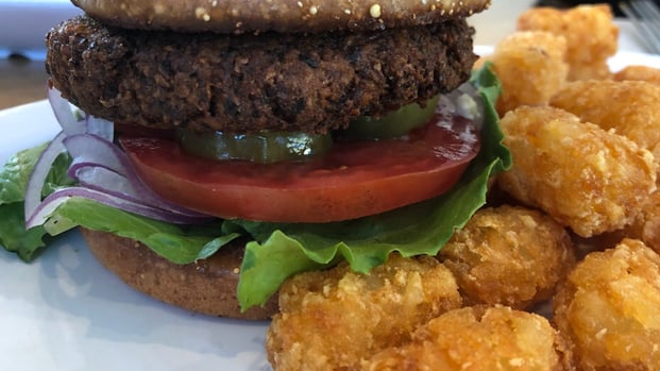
**Would the fried potato tot @ x=351, y=321 make it through a 5 centimetres-wide passage? Yes or no?**
Yes.

**How long is the fried potato tot @ x=351, y=321 in actual size, in centimeters? Round it. Just the number.**
4

**larger object among the falafel patty @ x=253, y=73 and the tomato slice @ x=314, y=178?**
falafel patty

